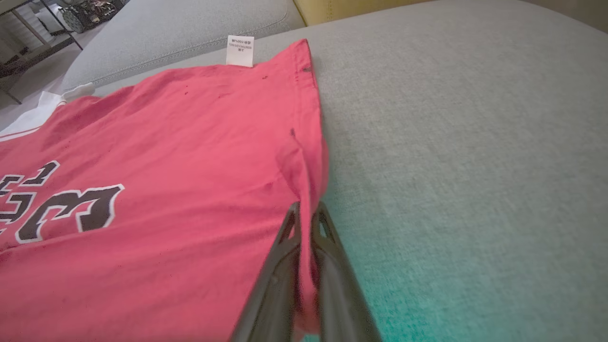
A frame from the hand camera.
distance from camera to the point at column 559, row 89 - 16.2 centimetres
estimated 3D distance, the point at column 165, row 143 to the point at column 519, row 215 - 23.3 centimetres
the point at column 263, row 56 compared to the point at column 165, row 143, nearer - the point at column 165, row 143
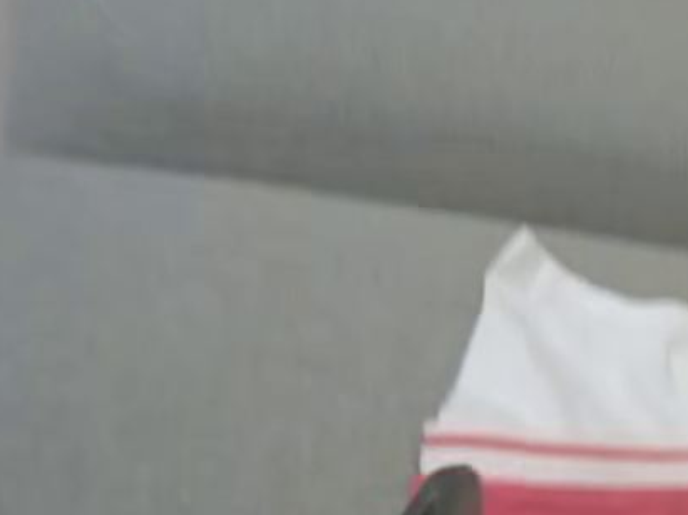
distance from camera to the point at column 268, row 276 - 31.5 centimetres
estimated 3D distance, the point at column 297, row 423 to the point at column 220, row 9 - 28.7 centimetres
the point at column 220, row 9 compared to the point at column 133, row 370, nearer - the point at column 133, row 370
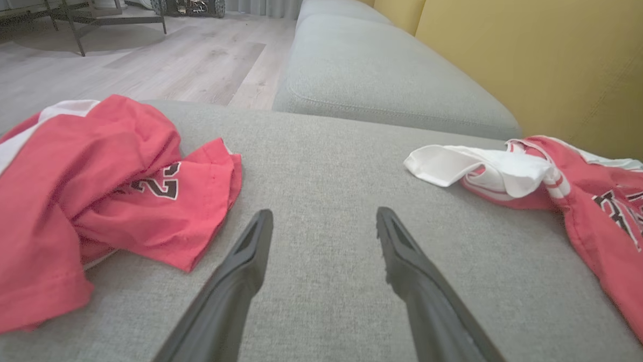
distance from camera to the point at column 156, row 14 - 249.5 centimetres
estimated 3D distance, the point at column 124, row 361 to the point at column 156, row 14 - 324.9 centimetres
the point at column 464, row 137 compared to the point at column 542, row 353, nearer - the point at column 542, row 353
